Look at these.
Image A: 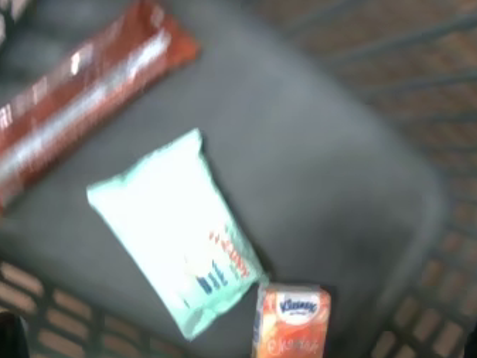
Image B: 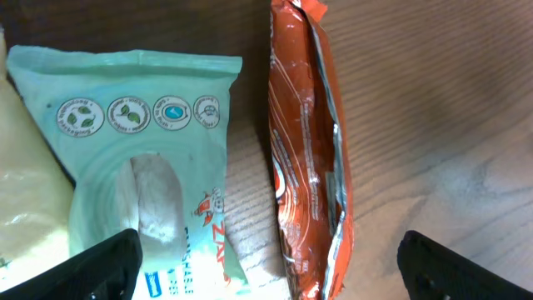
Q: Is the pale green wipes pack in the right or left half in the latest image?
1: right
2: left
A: 2
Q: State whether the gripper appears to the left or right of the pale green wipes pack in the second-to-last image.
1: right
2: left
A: 1
